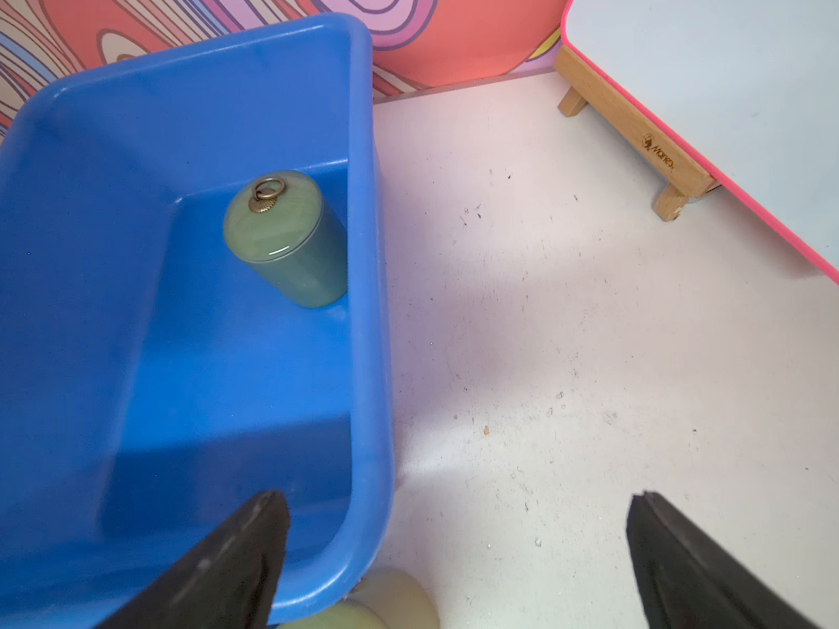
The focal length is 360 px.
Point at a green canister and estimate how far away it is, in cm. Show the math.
Position in the image: (285, 233)
Edge pixels: (259, 274), (328, 206)
Apparent size = √((328 - 259)² + (274 - 206)²) = 97 px
Actual size ≈ 7.6 cm
Depth = focal length · actual size / apparent size = 360 · 7.6 / 97 = 28.2 cm
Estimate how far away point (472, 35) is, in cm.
43.2
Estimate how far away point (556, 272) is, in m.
0.325
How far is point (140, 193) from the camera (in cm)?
38.3
